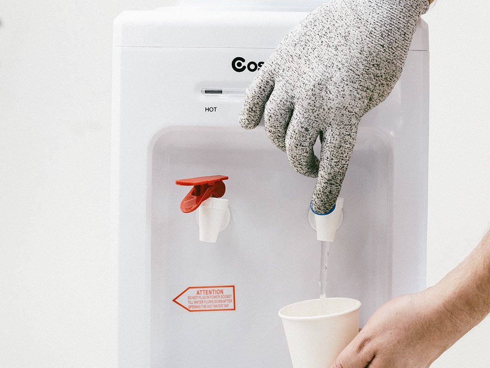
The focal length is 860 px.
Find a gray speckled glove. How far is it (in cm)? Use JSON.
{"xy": [333, 78], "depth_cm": 72.8}
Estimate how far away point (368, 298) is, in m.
0.83
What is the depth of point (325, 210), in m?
0.78
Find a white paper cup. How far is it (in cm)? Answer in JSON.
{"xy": [318, 339], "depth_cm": 74.9}
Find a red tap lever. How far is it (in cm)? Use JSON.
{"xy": [201, 191], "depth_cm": 78.7}
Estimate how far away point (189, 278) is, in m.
0.82
